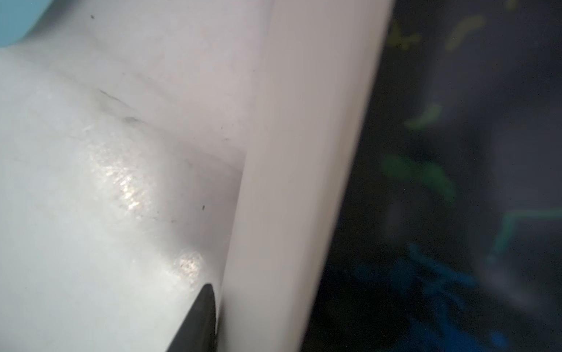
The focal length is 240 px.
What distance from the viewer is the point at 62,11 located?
0.071 metres

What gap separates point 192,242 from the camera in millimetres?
108

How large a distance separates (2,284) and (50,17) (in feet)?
0.322

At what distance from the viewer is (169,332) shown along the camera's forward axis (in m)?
0.117

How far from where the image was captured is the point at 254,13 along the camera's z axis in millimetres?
89

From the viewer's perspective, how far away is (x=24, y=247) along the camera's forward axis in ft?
0.285

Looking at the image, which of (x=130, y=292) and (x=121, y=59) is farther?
(x=130, y=292)

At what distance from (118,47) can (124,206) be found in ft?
0.187

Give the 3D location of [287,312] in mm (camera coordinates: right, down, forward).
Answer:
(1, 32, 64)

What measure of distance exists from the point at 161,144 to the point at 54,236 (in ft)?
0.179

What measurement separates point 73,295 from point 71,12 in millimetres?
104

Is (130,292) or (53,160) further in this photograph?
(130,292)

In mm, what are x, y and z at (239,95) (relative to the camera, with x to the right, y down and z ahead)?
(-17, -31, 96)

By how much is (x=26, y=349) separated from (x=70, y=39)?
12.2 cm

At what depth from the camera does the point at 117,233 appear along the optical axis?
0.097 metres

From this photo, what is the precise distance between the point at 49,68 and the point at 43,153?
29 mm

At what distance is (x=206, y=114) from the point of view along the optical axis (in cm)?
9.4

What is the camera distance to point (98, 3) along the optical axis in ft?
0.240

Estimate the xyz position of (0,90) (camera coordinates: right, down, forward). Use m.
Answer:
(-0.096, -0.027, 0.071)

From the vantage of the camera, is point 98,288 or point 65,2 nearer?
point 65,2

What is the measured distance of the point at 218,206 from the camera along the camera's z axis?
0.107 metres
